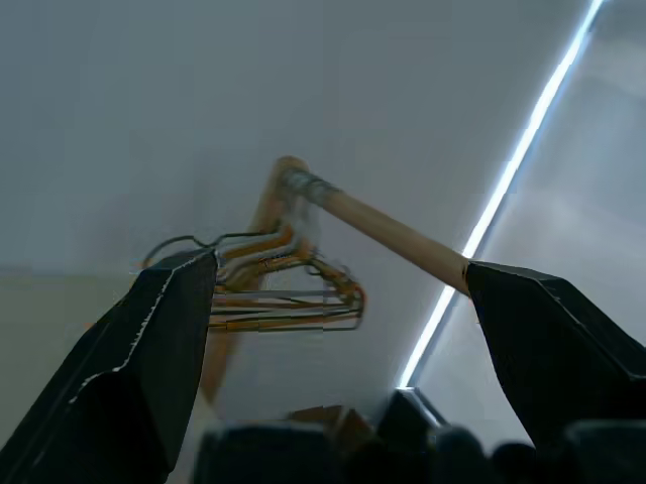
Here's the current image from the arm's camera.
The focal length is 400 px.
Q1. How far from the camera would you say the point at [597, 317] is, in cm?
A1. 6.9

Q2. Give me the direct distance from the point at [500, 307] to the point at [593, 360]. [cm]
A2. 2.7

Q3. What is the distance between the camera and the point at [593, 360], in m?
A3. 0.063

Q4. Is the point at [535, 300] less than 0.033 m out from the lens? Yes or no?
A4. No

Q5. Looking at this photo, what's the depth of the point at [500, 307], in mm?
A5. 89

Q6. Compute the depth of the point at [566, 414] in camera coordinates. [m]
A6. 0.068

